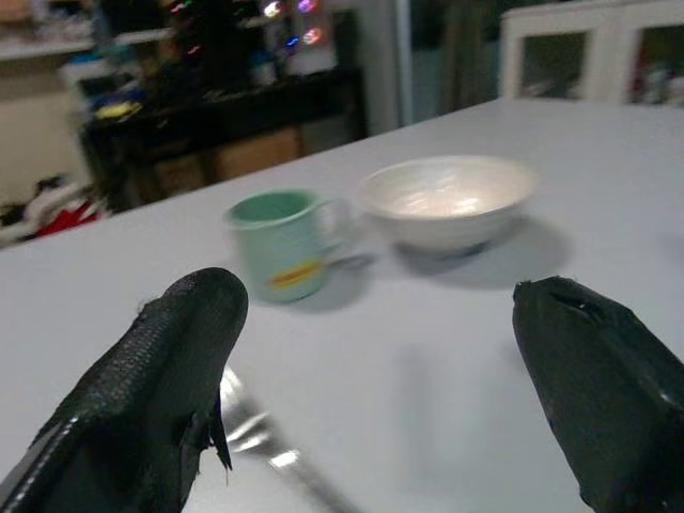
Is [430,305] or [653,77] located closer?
[430,305]

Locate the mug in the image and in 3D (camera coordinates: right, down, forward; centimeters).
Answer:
(280,243), at (-4.9, -1.3, 33.8)

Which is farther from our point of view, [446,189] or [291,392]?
[446,189]

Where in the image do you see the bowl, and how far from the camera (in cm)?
(449, 201), 45.0 cm

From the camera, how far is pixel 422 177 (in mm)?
457

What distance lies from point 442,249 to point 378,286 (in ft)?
0.21

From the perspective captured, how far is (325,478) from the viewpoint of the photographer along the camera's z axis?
224mm

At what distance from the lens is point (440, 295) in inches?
13.80

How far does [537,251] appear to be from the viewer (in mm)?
389

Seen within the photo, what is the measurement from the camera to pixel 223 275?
9.1cm

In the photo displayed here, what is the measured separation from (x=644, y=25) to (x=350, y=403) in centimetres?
120.2

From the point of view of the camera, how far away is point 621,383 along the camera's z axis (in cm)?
6.6

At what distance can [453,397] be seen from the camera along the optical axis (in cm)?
26.0

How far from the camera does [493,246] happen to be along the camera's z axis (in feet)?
1.33

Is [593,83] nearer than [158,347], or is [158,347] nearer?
[158,347]

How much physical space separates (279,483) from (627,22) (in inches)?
50.13

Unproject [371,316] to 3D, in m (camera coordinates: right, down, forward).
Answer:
(0.021, 0.044, 0.338)

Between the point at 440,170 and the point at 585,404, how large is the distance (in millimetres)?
406

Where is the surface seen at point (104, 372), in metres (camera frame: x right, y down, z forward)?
(-0.034, 0.016, 0.062)
